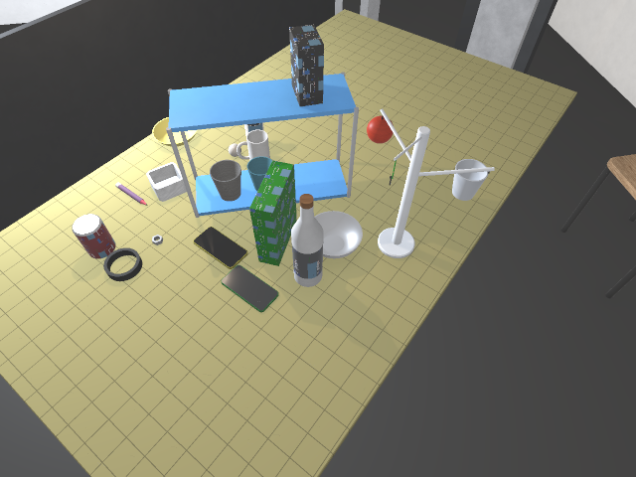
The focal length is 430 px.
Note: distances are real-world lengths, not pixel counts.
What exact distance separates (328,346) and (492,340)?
1051 millimetres

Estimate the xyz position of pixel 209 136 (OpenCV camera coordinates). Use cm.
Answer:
(-37.8, -35.4, 151.0)

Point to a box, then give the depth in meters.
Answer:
[274, 213], 1.024 meters

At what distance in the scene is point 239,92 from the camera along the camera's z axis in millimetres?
1123

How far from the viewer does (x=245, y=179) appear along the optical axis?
4.485ft

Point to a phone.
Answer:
(221, 247)

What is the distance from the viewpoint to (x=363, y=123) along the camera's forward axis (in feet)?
5.115

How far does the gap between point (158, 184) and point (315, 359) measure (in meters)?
0.754

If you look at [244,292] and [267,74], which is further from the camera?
[267,74]

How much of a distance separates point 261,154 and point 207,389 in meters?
0.724

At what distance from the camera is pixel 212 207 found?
1.295m

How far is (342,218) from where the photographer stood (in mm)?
1240

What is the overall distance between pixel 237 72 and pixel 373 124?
977 mm

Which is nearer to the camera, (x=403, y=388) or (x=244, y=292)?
(x=244, y=292)

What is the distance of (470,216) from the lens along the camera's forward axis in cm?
129.8

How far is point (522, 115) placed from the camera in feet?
5.227

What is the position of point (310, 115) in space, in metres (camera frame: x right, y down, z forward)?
(-0.019, -0.305, 1.080)

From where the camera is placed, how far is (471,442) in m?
1.569

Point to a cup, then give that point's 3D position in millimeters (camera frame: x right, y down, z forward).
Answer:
(227, 173), at (-274, -196, 1309)

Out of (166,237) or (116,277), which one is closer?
(116,277)
